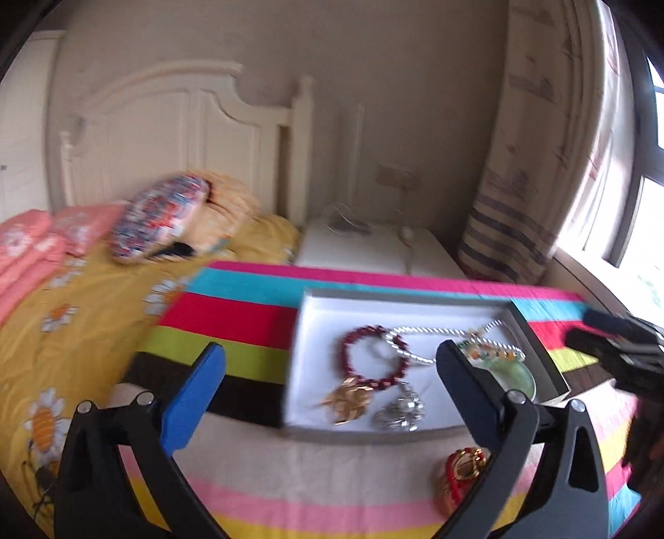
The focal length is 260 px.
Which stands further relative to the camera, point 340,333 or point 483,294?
point 483,294

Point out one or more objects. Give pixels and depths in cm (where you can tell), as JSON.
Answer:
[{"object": "yellow sheet", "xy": [75, 314]}, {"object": "silver brooch", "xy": [398, 410], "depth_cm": 18.7}, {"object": "green jade bangle", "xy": [523, 377]}, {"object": "silver bead necklace", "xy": [431, 332]}, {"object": "dark red bead bracelet", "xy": [353, 365]}, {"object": "shallow white box", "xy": [316, 314], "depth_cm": 29.2}]

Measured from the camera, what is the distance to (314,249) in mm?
767

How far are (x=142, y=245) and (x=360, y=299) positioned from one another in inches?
24.01

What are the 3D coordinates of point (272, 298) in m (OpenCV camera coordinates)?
(-0.075, 0.032, 0.319)

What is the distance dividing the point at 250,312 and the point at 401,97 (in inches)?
36.83

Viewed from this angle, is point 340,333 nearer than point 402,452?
No

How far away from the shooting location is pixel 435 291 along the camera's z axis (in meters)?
0.365

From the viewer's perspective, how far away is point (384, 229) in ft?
3.123

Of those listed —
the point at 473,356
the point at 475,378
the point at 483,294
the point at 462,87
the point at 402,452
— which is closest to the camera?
the point at 475,378

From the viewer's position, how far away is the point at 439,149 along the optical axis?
0.876m

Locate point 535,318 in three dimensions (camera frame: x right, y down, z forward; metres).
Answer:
(0.339, 0.074, 0.321)

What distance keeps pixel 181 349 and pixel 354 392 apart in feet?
0.593

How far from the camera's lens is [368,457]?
0.159 meters

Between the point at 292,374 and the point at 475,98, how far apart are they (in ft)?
3.778

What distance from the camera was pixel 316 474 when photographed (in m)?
0.145

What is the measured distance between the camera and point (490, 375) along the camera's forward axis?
0.077 metres

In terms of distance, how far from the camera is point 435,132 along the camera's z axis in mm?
838
